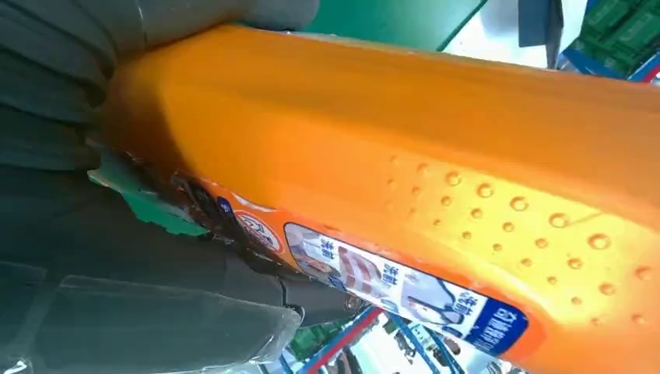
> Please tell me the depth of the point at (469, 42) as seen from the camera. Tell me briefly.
Roughly 74.1 cm from the viewpoint.
